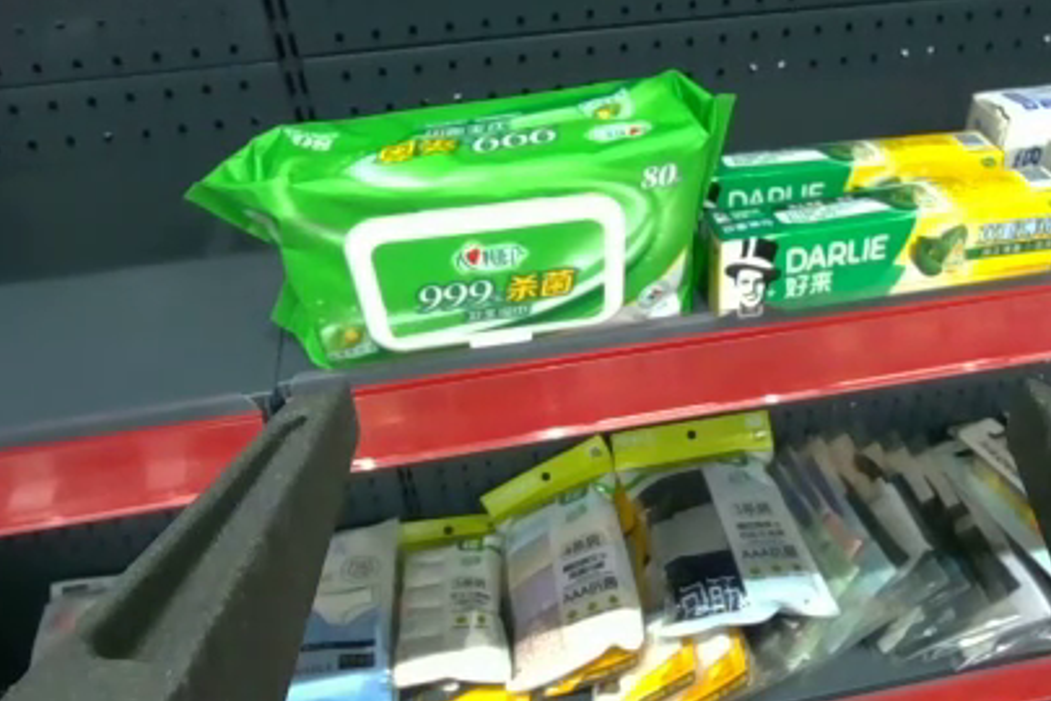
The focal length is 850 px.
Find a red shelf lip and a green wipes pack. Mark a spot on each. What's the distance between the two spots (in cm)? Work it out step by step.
Red shelf lip: pixel (958, 333), depth ≈ 46.3 cm
Green wipes pack: pixel (478, 221), depth ≈ 35.3 cm
Difference in the image plane ≈ 24.6 cm
Depth difference = 46.3 − 35.3 = 11.0 cm
Straight-line distance = √(difference in the image plane² + depth difference²) = √(24.6² + 11.0²) = 26.9 cm
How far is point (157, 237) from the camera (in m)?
0.50
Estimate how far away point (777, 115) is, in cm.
64.1
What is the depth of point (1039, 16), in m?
0.68
